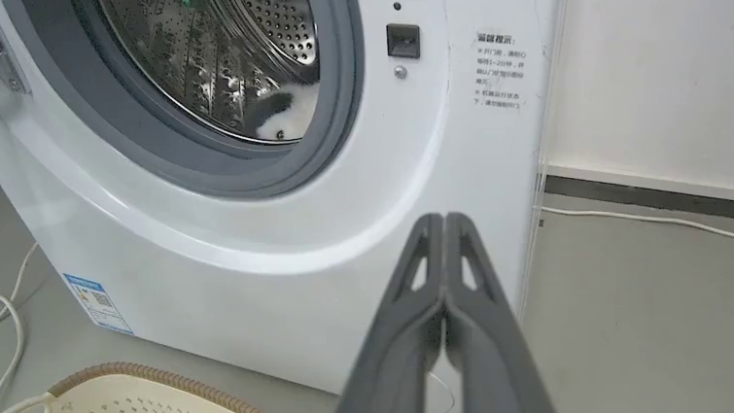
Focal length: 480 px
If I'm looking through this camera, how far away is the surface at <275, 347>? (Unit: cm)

Roughly 60.1cm.

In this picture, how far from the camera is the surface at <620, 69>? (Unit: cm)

Roughly 79.5cm.

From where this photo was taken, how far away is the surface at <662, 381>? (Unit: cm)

Roughly 59.5cm.

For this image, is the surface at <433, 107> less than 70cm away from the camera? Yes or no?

Yes.

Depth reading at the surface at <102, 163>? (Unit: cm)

Roughly 56.4cm.

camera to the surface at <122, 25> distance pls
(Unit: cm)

Roughly 55.9cm.

